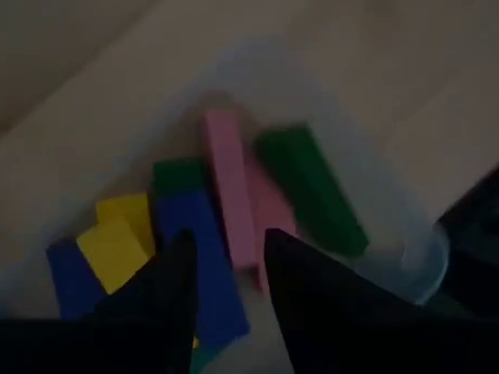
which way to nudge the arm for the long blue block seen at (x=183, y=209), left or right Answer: left
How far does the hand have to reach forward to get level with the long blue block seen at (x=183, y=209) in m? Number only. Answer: 0.048
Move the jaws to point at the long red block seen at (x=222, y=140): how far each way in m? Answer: left 0.001, up 0.016
